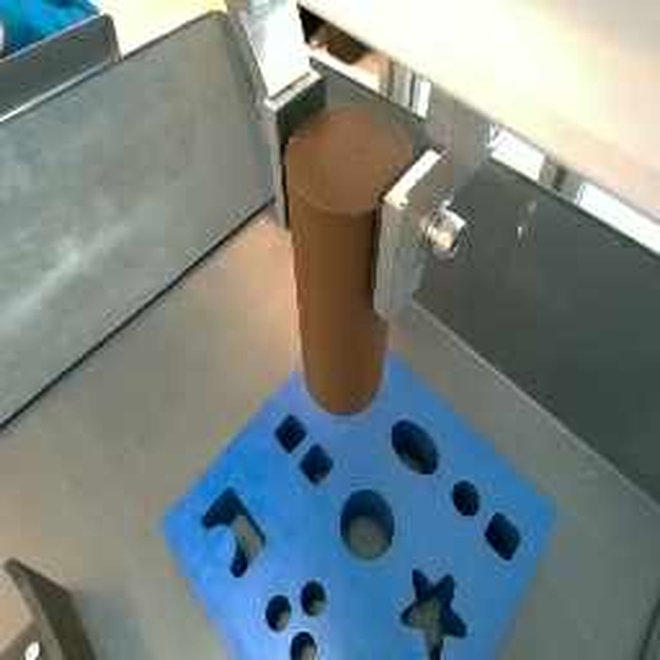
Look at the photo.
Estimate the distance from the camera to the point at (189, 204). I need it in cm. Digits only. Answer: 53.8
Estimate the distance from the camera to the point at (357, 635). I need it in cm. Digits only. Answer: 28.4
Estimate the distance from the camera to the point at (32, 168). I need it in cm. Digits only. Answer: 44.8
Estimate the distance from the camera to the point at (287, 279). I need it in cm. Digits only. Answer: 52.4
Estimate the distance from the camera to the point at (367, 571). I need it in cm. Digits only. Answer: 30.4
